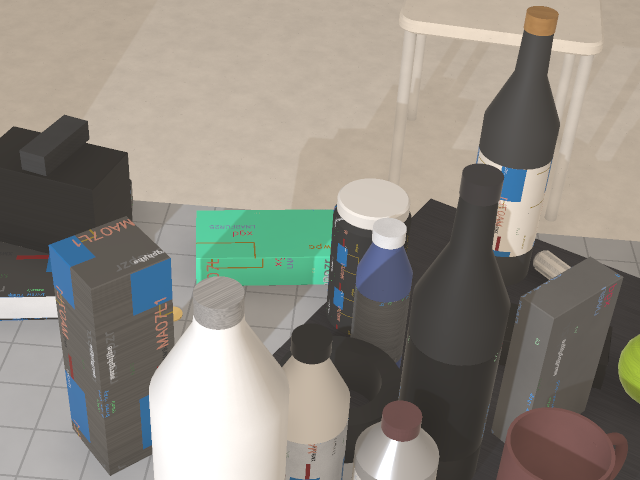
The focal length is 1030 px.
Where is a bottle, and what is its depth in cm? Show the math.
Position in the image: (459, 329)
Opposite edges: (411, 311), (504, 330)
Apparent span = √((504 − 411)² + (330 − 311)²) = 95 px
True span ≈ 7.3 cm
Depth = focal length × true span / apparent span = 1030 × 7.3 / 95 = 79.1 cm
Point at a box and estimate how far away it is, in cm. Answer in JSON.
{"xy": [112, 335], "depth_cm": 79.9}
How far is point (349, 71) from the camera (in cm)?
300.6
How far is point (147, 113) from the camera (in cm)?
275.2
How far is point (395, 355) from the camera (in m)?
0.985
